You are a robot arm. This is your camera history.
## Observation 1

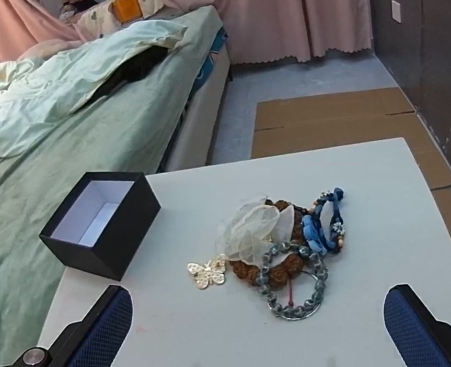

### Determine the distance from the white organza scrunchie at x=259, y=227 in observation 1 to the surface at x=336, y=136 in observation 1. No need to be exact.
95 cm

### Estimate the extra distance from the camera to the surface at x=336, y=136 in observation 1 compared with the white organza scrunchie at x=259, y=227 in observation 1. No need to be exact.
84 cm

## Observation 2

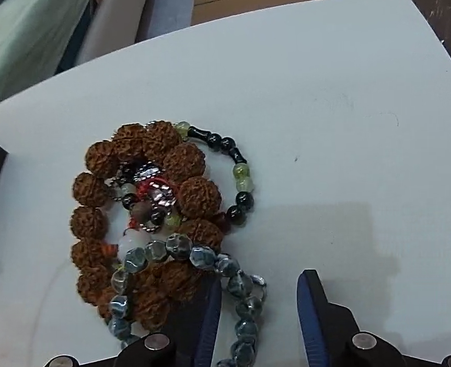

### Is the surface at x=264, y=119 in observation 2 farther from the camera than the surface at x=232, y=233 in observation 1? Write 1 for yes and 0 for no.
0

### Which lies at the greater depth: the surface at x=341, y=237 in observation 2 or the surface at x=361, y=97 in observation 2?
the surface at x=361, y=97 in observation 2

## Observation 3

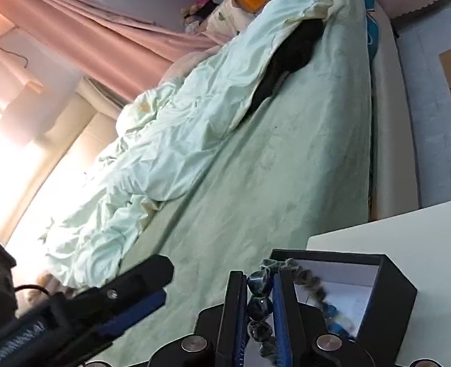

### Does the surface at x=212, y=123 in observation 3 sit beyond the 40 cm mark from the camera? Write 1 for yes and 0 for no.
1

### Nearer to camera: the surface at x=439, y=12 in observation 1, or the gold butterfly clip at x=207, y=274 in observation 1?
the gold butterfly clip at x=207, y=274 in observation 1

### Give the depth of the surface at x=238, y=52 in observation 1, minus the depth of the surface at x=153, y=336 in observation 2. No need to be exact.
157 cm

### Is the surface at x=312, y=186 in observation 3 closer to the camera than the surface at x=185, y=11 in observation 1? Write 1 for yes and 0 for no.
1

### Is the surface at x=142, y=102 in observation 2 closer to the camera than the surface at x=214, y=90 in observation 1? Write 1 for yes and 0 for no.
1

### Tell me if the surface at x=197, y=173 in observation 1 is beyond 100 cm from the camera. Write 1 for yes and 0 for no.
0

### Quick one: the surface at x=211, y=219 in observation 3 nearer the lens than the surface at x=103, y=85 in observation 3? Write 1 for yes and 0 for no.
1

